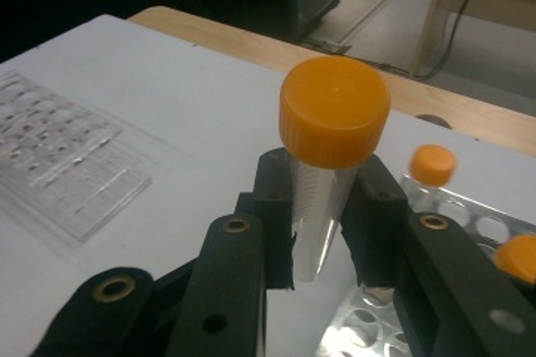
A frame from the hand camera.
Prompt: How wide do my fingers need to spread to hold the cap at x=432, y=165?
Response: 20 mm.

Prompt: I want to know how far the cap at x=432, y=165 is from the camera.
Response: 155 mm.

